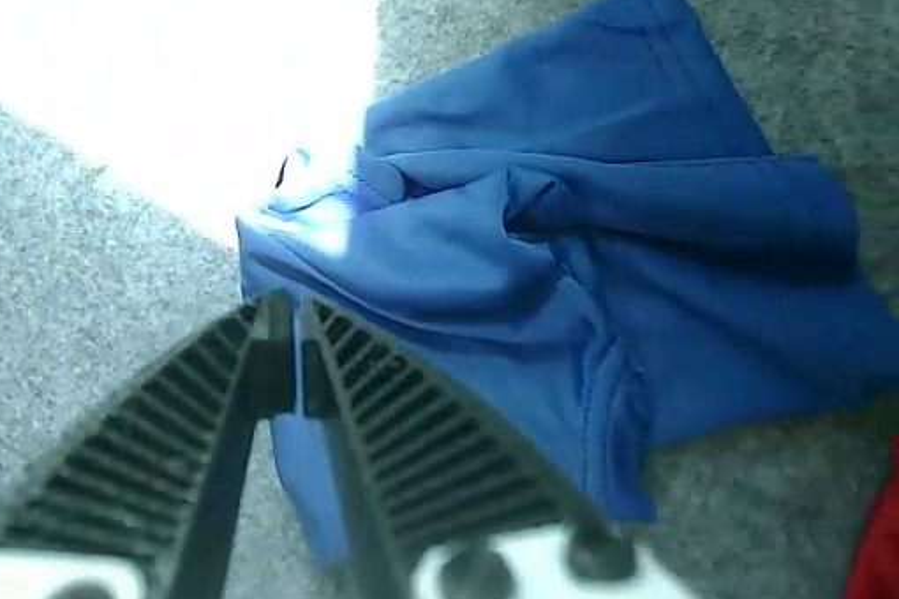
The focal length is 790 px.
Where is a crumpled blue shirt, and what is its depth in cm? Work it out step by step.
Location: (603, 236)
Edge pixels: (452, 69), (652, 444)
Apparent span = sqrt((652 - 452)^2 + (444 - 69)^2) = 425 px
Physical span: about 15.1 cm
Distance = focal length * physical span / apparent span = 790 * 15.1 / 425 = 28.1 cm
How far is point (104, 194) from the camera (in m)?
0.33
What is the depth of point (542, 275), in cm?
26.2
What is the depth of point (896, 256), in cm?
27.4
